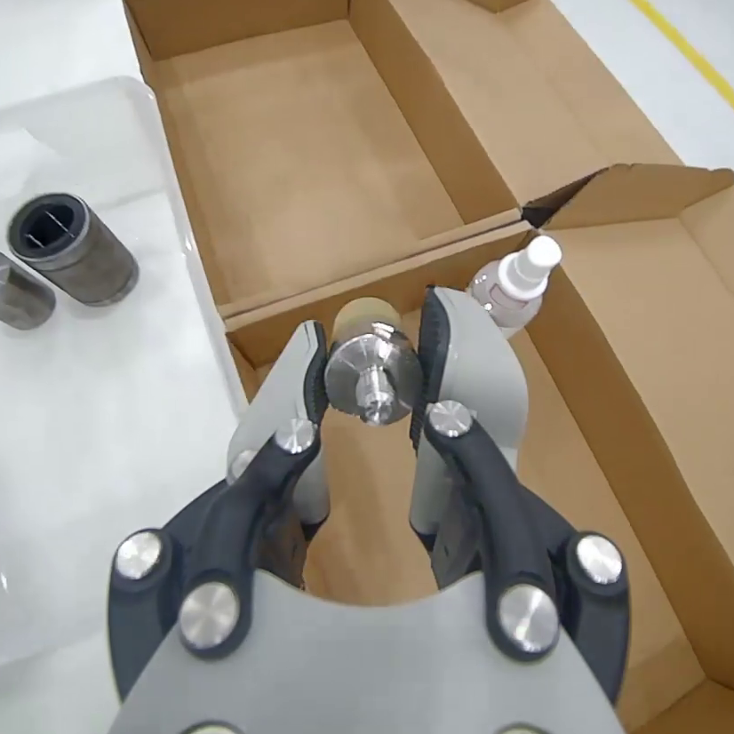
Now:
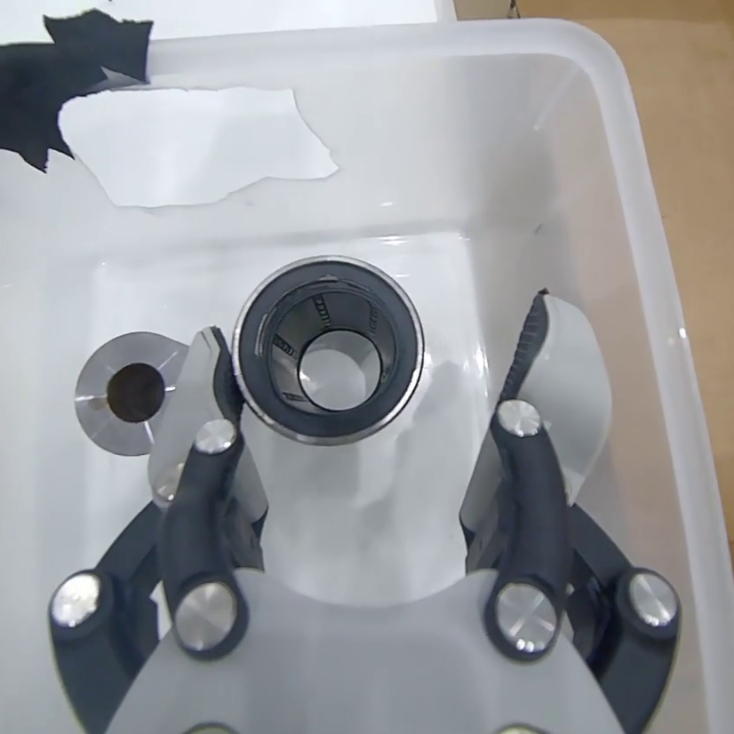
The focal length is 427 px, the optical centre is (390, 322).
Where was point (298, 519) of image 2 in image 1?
[92, 350]
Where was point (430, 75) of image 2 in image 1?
[77, 109]
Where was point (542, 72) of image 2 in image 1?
[122, 97]
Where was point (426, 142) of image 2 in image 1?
[102, 140]
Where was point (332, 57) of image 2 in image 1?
[32, 111]
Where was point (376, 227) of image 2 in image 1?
[119, 199]
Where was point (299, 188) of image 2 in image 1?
[56, 179]
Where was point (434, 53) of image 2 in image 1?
[71, 100]
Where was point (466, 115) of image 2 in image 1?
[109, 122]
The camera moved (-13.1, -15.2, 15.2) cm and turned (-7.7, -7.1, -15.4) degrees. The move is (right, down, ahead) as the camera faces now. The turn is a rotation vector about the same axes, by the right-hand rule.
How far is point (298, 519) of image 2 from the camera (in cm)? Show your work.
Match in image 1: (92, 350)
Lens distortion: small
With the camera's turn undone = (92, 350) rotated by (7.7, 7.1, 15.4) degrees = (172, 225)
Parallax in y = 225 - 519 = -294 px
Pixels from centre = 225 - 322 = -97 px
Depth = (focal length × move down - pixels from centre × move ahead) / parallax = (427 × (-15.2) - (-97) × 15.2) / (-294) = (-6490.4 - (-1474.4)) / (-294) = -5016 / (-294) = 17.1 cm
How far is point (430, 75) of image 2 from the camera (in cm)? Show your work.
Match in image 1: (77, 109)
Lens distortion: too large to triangulate
Depth ≈ 10.9 cm
